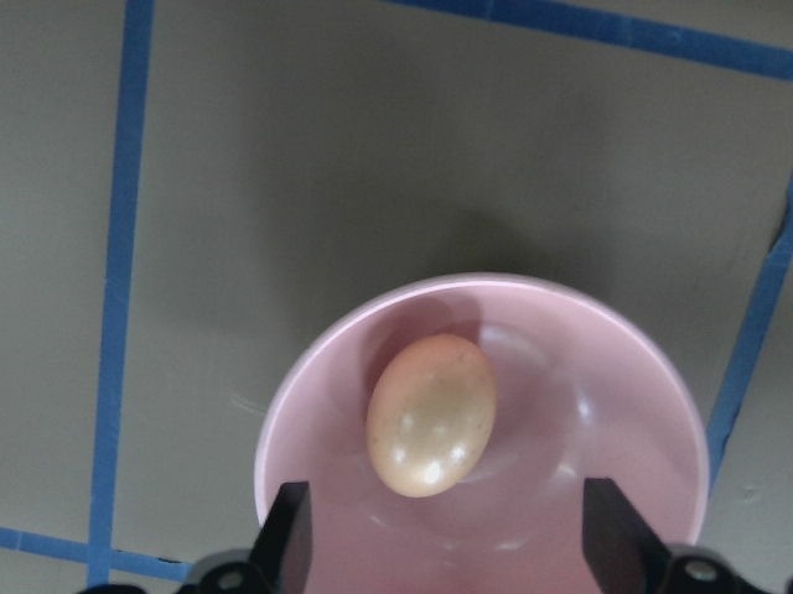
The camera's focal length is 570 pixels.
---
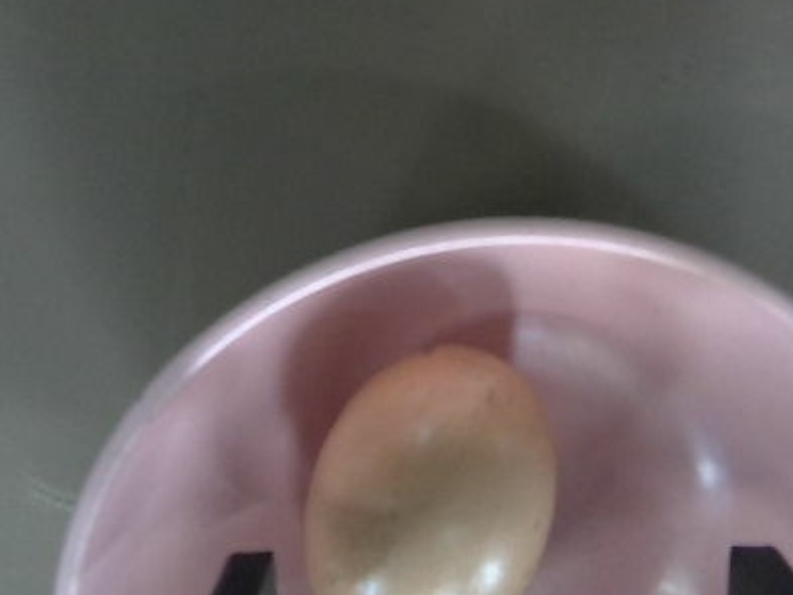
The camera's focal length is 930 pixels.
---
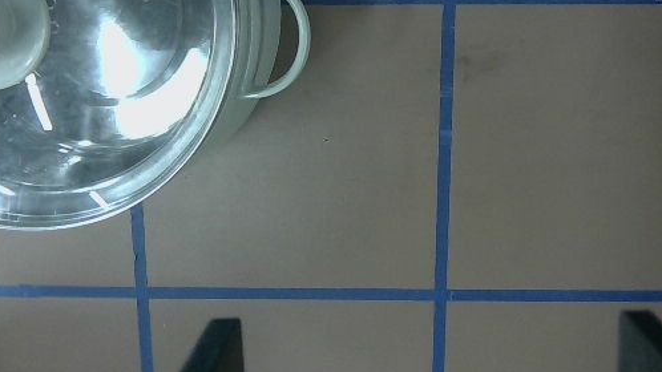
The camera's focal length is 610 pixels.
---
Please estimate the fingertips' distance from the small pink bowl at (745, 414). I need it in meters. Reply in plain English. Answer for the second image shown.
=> The separation between the fingertips and the small pink bowl at (745, 414) measures 0.052 m.
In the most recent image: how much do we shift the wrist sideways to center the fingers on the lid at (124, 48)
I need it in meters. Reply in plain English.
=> Relative to the jaws, the side-to-side position of the lid at (124, 48) is 0.189 m to the left.
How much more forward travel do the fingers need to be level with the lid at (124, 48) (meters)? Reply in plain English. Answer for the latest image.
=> Only counting the approach direction, the lid at (124, 48) is forward of the fingertip plane by 0.272 m.
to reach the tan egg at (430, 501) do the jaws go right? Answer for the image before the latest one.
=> nope
